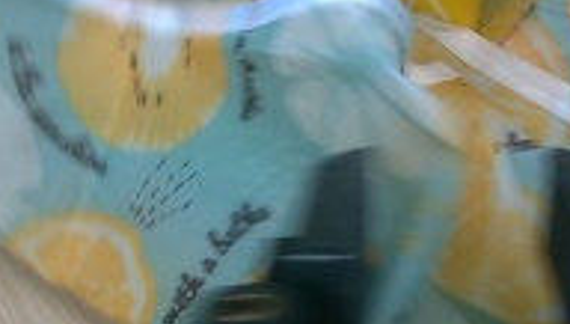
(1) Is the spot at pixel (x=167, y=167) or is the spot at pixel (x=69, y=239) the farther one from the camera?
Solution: The spot at pixel (x=69, y=239).
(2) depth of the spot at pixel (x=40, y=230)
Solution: I'd say 0.147 meters.
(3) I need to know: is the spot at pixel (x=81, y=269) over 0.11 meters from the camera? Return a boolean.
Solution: true
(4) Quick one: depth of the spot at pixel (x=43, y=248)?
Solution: Depth: 0.149 meters.
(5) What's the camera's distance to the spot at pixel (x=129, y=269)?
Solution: Depth: 0.136 meters.
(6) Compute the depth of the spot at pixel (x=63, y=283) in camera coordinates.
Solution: The spot at pixel (x=63, y=283) sits about 0.156 meters away.
